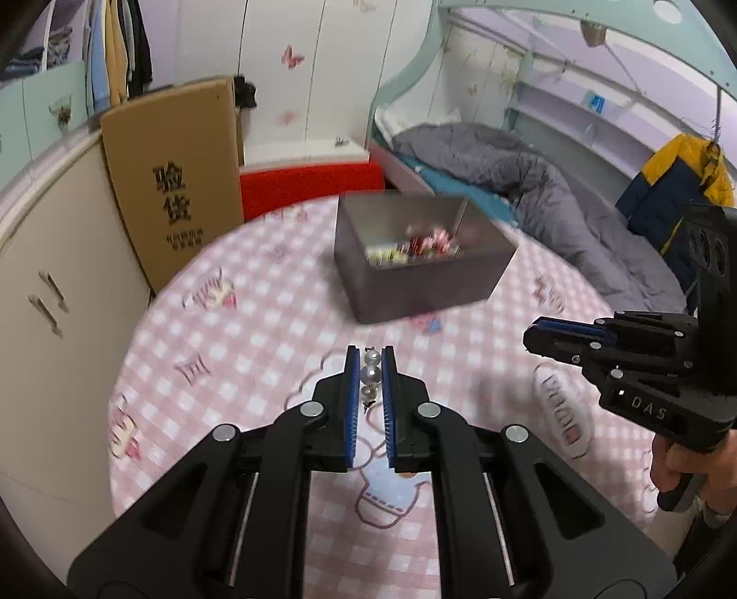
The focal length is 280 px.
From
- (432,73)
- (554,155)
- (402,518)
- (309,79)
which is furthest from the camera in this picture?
(554,155)

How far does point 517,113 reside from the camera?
5.533 feet

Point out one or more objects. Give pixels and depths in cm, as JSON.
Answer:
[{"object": "dark open box", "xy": [414, 276], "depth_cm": 20.1}, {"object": "counter", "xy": [258, 322], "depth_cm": 21.4}]

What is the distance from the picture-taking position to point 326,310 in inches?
9.21

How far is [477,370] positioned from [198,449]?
0.206m

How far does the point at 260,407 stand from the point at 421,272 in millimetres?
145

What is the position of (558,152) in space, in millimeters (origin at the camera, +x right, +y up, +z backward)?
(1287, 899, -1475)

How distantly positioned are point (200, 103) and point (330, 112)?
96.3 centimetres

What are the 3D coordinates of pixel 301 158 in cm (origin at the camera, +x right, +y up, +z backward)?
(-32.8, 59.4, -122.2)

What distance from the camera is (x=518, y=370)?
0.706 feet

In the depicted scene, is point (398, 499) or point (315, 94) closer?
point (398, 499)

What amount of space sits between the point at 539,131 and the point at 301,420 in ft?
7.390

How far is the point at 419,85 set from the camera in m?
1.399

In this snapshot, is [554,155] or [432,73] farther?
[554,155]

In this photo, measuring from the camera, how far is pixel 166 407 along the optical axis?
14.7 centimetres

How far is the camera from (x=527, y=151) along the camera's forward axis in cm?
132.4

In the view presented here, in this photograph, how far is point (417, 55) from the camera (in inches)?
48.76

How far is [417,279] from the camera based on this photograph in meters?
0.206
